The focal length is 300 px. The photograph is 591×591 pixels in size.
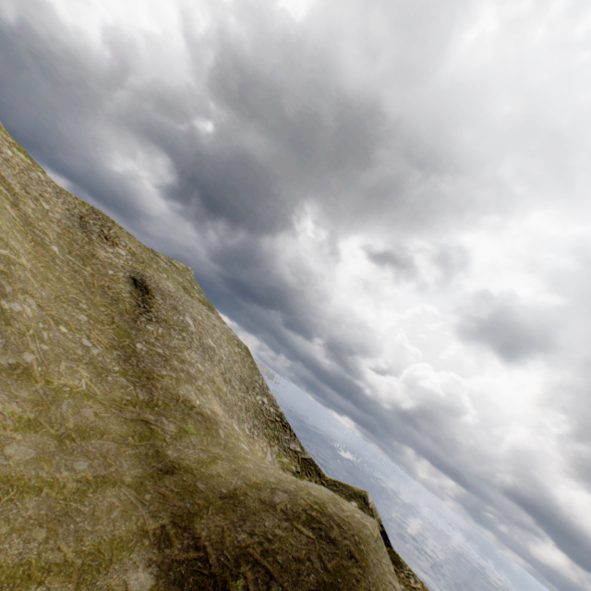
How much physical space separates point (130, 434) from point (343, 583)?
44.8ft

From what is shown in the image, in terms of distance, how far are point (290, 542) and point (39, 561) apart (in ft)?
32.7

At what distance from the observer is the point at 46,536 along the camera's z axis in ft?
34.5

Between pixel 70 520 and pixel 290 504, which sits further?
pixel 290 504

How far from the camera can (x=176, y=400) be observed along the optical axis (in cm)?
2289

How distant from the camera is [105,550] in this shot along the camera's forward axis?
37.1 ft

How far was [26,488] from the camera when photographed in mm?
11219

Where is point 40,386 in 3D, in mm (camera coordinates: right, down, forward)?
(-13217, 4709, 15297)

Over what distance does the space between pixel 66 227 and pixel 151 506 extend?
31879mm

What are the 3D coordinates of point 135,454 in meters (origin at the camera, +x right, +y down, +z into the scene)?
(-8.98, 8.93, 16.56)

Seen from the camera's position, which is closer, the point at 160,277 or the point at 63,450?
the point at 63,450

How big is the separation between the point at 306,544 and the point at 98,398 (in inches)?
568

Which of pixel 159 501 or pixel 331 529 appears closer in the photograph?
pixel 159 501

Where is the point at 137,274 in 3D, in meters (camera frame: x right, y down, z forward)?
(-20.43, -2.68, 38.12)

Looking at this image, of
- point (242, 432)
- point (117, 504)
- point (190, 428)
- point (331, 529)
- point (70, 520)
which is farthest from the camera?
point (242, 432)

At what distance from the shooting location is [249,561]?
13.1 meters

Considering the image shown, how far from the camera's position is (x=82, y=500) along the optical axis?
1230 centimetres

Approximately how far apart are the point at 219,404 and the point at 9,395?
19201 millimetres

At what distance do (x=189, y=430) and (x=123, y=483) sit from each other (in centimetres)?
649

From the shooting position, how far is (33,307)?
1856 cm

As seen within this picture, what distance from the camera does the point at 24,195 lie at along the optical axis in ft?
94.2

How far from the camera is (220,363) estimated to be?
3928 centimetres

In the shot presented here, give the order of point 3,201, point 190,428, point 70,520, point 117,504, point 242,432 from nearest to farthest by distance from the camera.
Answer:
1. point 70,520
2. point 117,504
3. point 190,428
4. point 3,201
5. point 242,432
